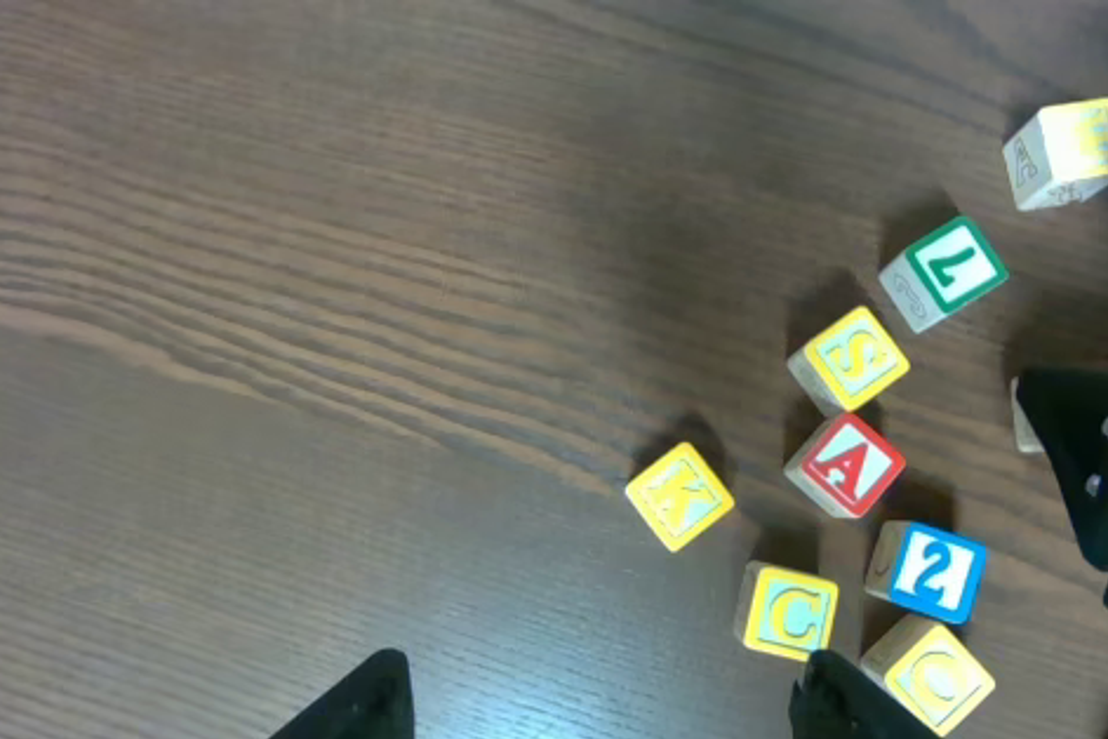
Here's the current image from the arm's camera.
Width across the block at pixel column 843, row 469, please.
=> approx. 3.3 centimeters
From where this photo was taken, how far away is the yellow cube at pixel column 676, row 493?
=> approx. 28.1 centimeters
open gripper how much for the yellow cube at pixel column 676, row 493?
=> approx. 3.0 centimeters
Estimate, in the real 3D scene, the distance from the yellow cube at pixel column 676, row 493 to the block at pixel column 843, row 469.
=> approx. 6.2 centimeters
